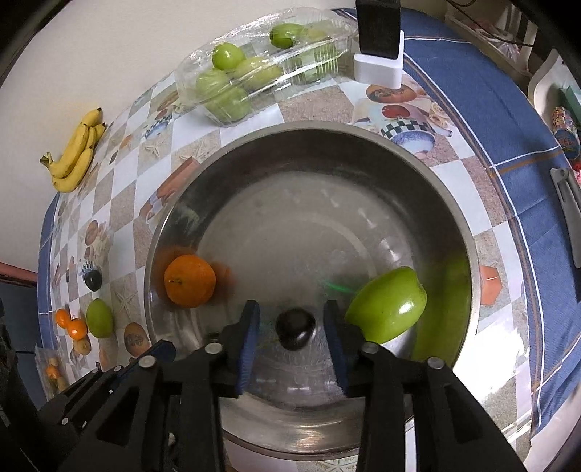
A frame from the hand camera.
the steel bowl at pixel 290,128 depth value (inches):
5.6
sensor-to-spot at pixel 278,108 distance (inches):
7.5
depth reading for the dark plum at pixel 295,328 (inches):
4.4
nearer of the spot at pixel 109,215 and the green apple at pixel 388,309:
green apple at pixel 388,309
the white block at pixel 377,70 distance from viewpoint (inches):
5.8
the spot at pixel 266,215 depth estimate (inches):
6.6
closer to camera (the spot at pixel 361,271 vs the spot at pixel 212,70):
spot at pixel 361,271
